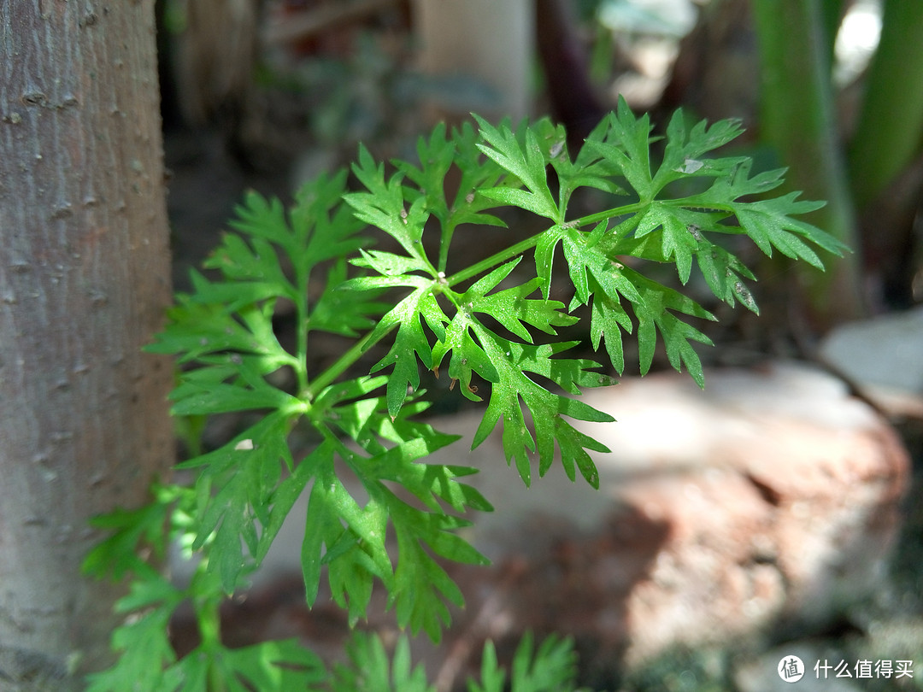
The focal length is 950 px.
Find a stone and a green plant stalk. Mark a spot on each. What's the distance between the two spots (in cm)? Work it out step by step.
Stone: pixel (660, 525), depth ≈ 27.9 cm
Green plant stalk: pixel (454, 279), depth ≈ 15.0 cm
Gap in the image plane ≈ 8.7 cm
Depth gap = 27.9 − 15.0 = 12.9 cm
Total distance = √(gap in the image plane² + depth gap²) = √(8.7² + 12.9²) = 15.6 cm
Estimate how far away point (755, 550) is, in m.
0.293
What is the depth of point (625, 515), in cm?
27.9
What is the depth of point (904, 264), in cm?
41.1
